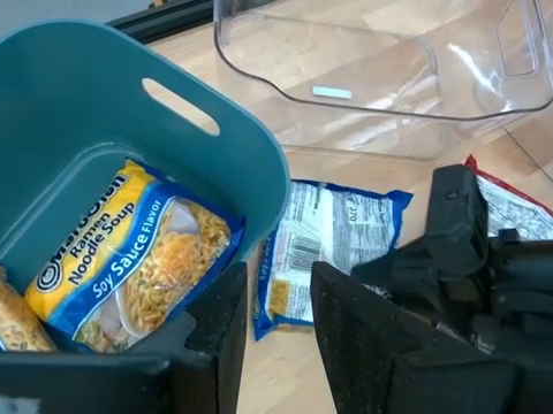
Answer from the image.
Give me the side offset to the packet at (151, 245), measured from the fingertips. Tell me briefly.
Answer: It's 7.6 cm to the left.
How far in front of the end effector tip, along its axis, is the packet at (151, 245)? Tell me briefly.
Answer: Close to 14.8 cm.
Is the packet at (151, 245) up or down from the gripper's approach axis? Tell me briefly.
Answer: Move the gripper down.
